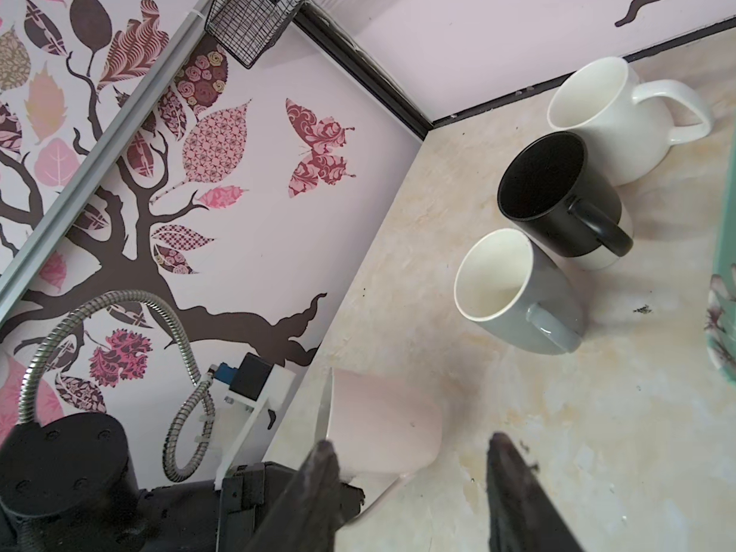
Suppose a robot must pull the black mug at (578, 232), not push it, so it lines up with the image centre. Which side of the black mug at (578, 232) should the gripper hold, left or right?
left
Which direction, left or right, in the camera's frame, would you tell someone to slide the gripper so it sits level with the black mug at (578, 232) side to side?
right
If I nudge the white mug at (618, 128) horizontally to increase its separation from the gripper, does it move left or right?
right
